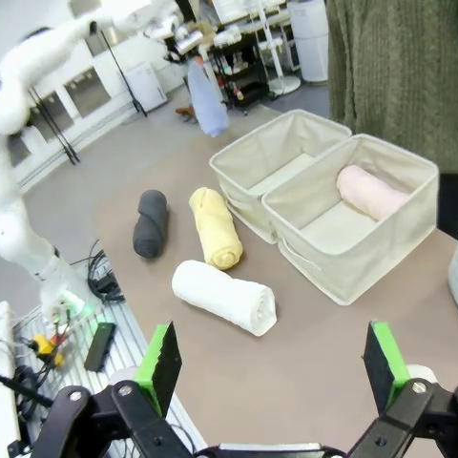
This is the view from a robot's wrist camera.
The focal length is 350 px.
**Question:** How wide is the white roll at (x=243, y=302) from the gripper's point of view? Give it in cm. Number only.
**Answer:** 7.3

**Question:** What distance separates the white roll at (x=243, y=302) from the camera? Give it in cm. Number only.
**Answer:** 57.6

